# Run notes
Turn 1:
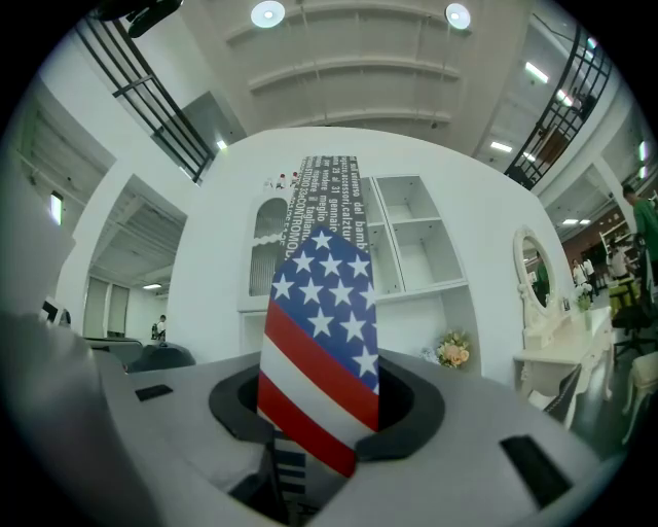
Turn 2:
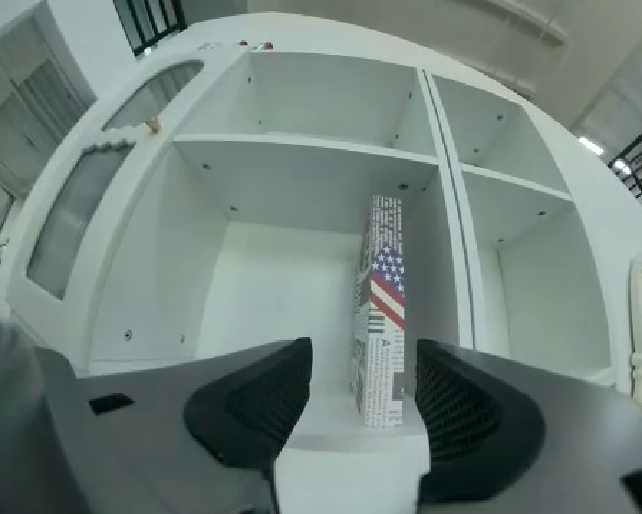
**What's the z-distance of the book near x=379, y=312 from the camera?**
21.6cm

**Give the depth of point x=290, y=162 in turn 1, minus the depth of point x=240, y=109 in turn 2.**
87.4cm

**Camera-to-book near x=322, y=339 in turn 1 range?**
6.9cm

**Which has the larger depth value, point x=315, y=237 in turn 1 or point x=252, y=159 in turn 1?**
point x=252, y=159 in turn 1

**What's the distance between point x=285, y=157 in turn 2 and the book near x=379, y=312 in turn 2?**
23.8cm

